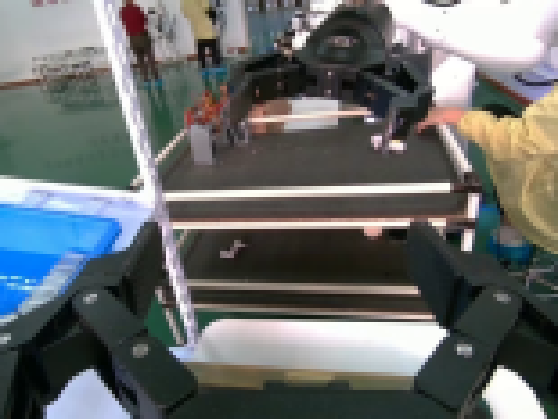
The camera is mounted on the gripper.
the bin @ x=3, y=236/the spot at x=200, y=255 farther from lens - The spot at x=200, y=255
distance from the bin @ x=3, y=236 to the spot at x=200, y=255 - 1102 millimeters
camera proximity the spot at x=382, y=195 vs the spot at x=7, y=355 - The spot at x=7, y=355
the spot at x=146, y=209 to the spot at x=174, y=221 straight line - 624 millimeters
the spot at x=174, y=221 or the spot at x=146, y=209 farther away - The spot at x=174, y=221
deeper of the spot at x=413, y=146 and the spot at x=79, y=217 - The spot at x=413, y=146
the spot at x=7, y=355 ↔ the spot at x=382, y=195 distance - 1130 millimeters
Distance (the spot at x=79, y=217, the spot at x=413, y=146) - 1198 millimeters
